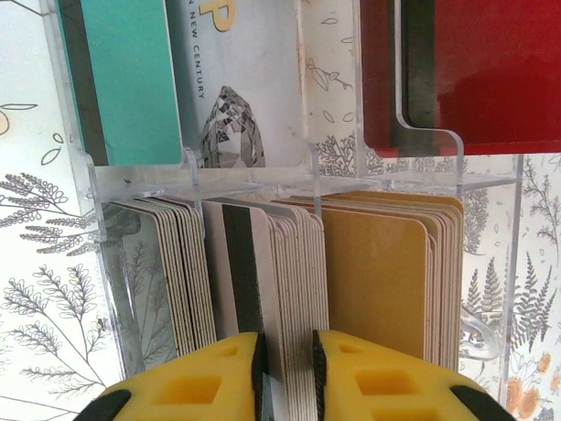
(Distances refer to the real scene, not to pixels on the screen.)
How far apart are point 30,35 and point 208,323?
0.360 feet

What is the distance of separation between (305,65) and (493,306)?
231mm

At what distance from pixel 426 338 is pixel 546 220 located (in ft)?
0.892

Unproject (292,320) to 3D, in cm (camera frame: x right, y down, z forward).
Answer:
(0.3, 2.7, 8.7)

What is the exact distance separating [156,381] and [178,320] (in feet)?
0.100

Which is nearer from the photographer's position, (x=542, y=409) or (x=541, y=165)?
(x=541, y=165)

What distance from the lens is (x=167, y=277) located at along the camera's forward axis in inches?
3.68

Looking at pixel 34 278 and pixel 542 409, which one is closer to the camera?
pixel 34 278

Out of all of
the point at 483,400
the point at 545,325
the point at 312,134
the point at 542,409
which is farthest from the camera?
the point at 542,409

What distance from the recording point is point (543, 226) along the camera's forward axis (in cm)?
28.4

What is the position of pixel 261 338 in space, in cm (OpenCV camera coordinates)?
(-0.5, 3.2, 8.9)

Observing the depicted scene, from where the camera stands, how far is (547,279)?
0.301 m

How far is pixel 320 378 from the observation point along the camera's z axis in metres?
0.077

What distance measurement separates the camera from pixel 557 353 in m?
0.331

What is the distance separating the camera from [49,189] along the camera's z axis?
0.414 feet

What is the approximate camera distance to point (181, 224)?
0.308ft

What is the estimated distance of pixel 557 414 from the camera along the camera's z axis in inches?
13.82

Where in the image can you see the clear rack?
(263, 180)
